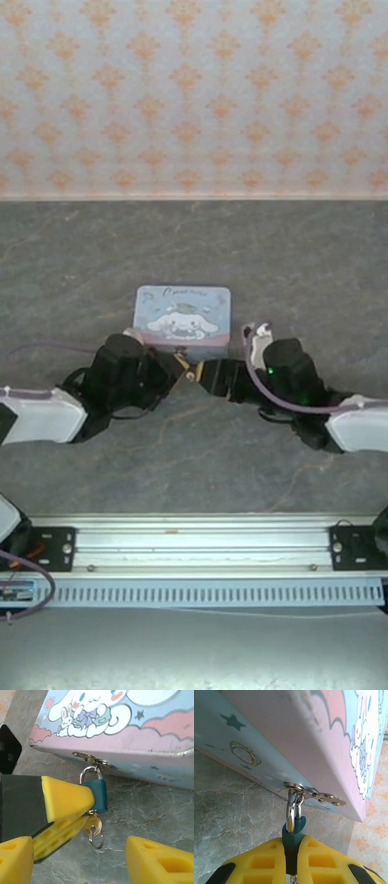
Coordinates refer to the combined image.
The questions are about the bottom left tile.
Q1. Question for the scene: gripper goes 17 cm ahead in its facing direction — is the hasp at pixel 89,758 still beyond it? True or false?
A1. false

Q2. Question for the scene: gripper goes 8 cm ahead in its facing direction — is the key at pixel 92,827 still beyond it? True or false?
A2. false

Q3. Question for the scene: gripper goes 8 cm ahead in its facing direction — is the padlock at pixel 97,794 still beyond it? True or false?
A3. false

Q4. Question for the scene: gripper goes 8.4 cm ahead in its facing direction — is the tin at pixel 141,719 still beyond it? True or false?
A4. false

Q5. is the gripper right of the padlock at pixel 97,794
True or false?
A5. false

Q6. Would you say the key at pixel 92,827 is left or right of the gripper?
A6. Right.

